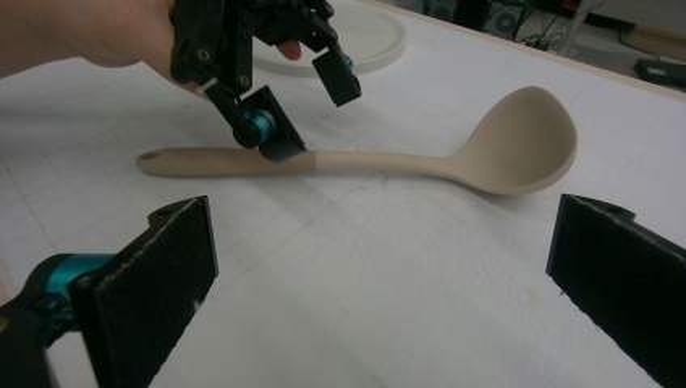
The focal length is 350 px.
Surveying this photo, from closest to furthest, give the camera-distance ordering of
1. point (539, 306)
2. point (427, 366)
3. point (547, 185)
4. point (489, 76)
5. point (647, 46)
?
point (427, 366) < point (539, 306) < point (547, 185) < point (489, 76) < point (647, 46)

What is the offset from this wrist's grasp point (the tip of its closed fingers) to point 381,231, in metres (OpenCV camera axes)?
(0.015, 0.017, 0.107)

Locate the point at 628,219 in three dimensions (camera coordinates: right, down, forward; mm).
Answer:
(59, 5, 72)

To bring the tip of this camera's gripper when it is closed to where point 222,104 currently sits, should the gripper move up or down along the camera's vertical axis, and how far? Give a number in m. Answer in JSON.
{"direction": "up", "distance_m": 0.053}

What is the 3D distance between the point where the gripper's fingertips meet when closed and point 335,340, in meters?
0.09

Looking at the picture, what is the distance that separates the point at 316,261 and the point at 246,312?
0.05 meters

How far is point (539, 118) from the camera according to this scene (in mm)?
233

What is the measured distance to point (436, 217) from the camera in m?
0.23

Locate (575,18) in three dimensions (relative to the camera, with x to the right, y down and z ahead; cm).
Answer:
(114.3, -86.0, 171.3)

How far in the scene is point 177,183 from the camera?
9.74 inches

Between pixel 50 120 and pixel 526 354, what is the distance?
39.2cm

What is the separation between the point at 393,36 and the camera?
1.365ft

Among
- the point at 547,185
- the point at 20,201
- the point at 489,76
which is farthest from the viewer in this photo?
the point at 489,76

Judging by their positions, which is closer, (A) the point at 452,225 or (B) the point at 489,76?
(A) the point at 452,225

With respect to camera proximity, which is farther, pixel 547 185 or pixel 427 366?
pixel 547 185

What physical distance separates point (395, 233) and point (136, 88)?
0.970ft

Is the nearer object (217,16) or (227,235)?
(217,16)

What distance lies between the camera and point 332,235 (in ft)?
0.71

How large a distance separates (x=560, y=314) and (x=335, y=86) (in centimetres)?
20.8

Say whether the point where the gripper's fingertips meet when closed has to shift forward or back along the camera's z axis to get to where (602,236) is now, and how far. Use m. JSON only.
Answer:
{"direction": "back", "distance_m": 0.038}

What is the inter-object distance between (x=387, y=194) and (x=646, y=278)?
17.9 cm

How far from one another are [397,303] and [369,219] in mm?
60

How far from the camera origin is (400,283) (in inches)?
7.61

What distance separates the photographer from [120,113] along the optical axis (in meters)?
0.31

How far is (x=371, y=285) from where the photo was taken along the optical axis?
0.19m

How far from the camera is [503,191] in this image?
0.748 feet

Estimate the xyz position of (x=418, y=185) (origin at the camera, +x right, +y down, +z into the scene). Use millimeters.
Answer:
(54, -6, 250)
